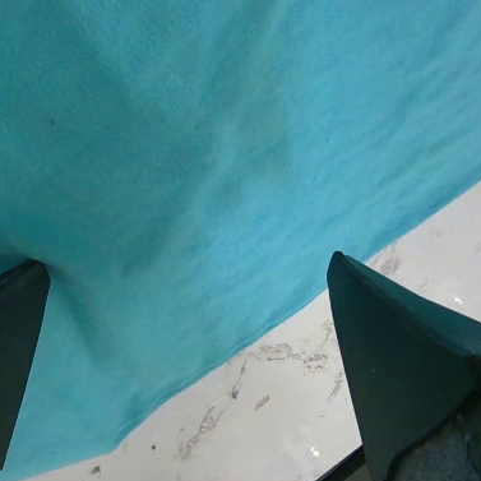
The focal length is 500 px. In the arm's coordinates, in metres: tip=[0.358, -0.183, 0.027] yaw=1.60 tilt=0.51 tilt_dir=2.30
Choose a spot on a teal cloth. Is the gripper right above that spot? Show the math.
Teal cloth: pixel (174, 101)
Where the gripper would land: (160, 235)
Error right in the picture ≈ 0.005 m
Error up in the picture ≈ 0.046 m
Picture right, in the arm's axes = (cos(yaw), sin(yaw)) = (cos(1.60), sin(1.60)) = (-0.029, 1.000)
Picture up, in the arm's axes = (-sin(yaw), cos(yaw)) = (-1.000, -0.029)
Move = error right × picture right + error up × picture up = 0.005 × (-0.029, 1.000) + 0.046 × (-1.000, -0.029) = (-0.046, 0.004) m
Goal = tip + move = (0.358, -0.183) + (-0.046, 0.004) = (0.312, -0.179) m
Distance to move = √((-0.046)² + 0.004²) = 0.046 m
Lined up (within 0.02 m)? 0.046 ≥ 0.02, so no
